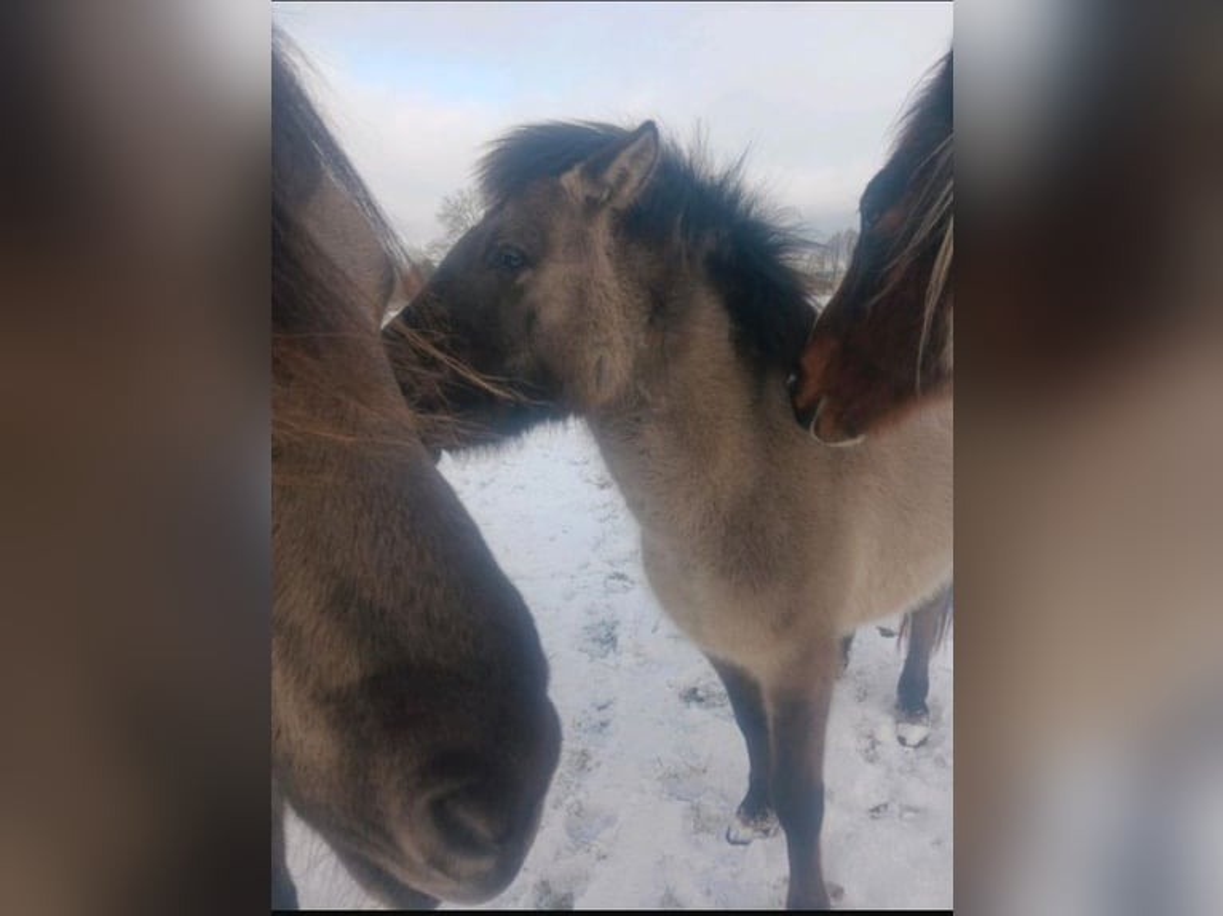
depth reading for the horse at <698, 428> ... 1.28 metres.
